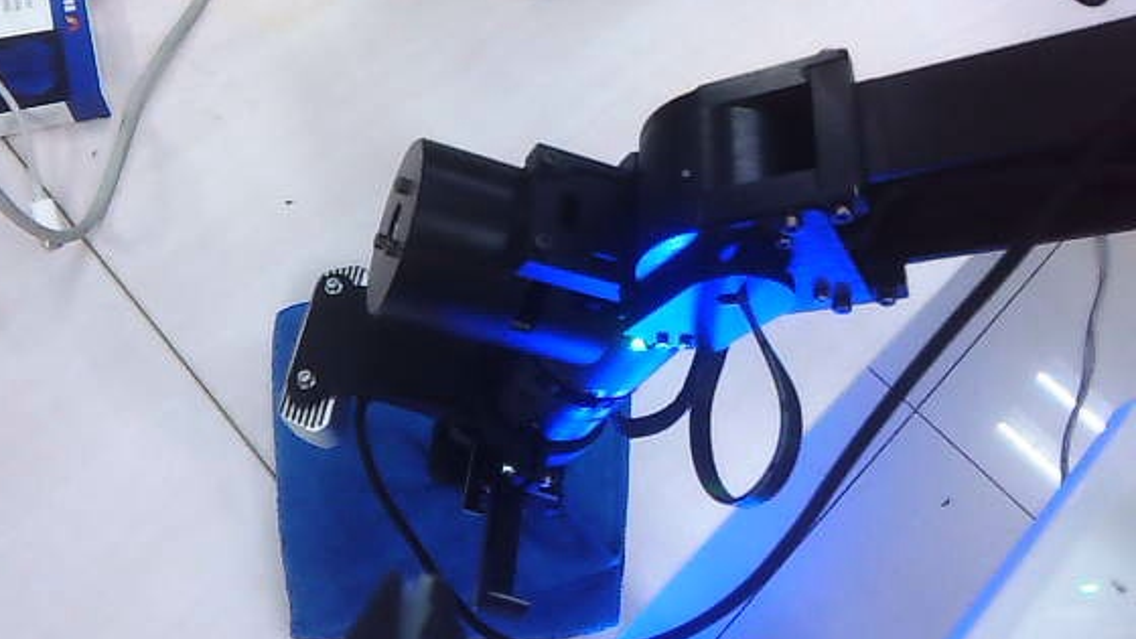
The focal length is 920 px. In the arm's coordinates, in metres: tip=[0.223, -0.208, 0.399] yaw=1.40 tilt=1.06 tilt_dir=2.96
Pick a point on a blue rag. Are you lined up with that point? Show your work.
Blue rag: at (339, 542)
Spot straight below the gripper: below the image
Error right in the image ~ -0.055 m
Error up in the image ~ 0.083 m
Image right, in the arm's axes = (cos(yaw), sin(yaw)) = (cos(1.40), sin(1.40)) = (0.170, 0.985)
Image up, in the arm's axes = (-sin(yaw), cos(yaw)) = (-0.985, 0.170)
Move = error right * image right + error up * image up = -0.055 * (0.170, 0.985) + 0.083 * (-0.985, 0.170) = (-0.091, -0.040) m
Goal = tip + move = (0.223, -0.208) + (-0.091, -0.040) = (0.132, -0.248) m
Length of the move = sqrt((-0.091)**2 + (-0.040)**2) = 0.099 m
Lined up (within 0.02 m)? 0.099 >= 0.02, so no
